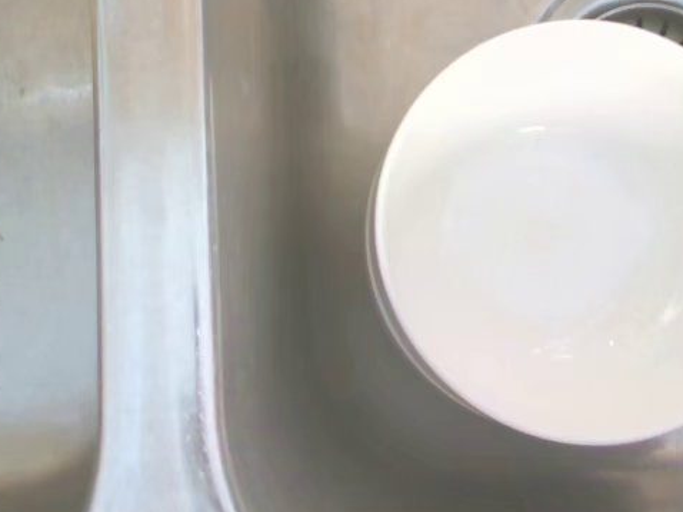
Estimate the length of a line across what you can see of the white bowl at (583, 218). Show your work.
Physical span ≈ 14.9 cm
Edge pixels: (509, 424), (662, 39)
Span in pixels = √((662 - 509)² + (424 - 39)²) = 414 px
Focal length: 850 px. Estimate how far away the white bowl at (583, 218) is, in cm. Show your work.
Distance = focal length · physical span / span in pixels = 850 · 14.9 / 414 = 30.6 cm
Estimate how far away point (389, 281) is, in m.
0.306
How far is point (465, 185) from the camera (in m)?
0.326
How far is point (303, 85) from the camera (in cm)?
41.2
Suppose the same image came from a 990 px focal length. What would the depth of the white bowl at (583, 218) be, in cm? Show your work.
Distance = focal length · physical span / span in pixels = 990 · 14.9 / 414 = 35.6 cm
